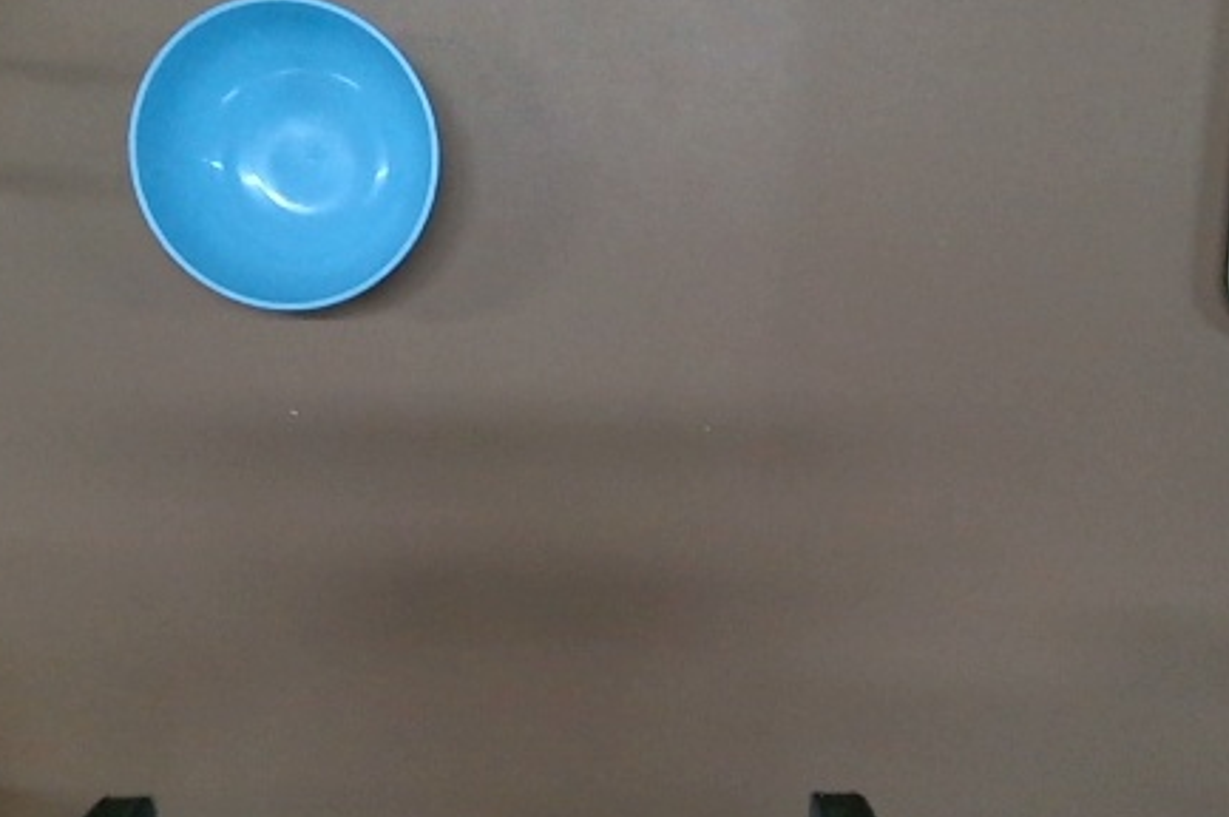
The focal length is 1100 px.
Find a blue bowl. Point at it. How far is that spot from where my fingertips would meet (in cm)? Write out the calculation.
Where the fingertips would meet: at (488, 816), depth ≈ 16.4 cm
Blue bowl: at (285, 146), depth ≈ 51.7 cm
Forward = object depth − fingertip depth = 51.7 − 16.4 = 35.3 cm
Right of the fingertips ≈ -11.8 cm
Down from the fingertips ≈ -18.2 cm
Total distance = √(forward² + right² + down²) = √(35.3² + (-11.8)² + (-18.2)²) = 41.4 cm
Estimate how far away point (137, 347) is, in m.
0.545
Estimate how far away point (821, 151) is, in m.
0.529
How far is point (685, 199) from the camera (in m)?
0.533
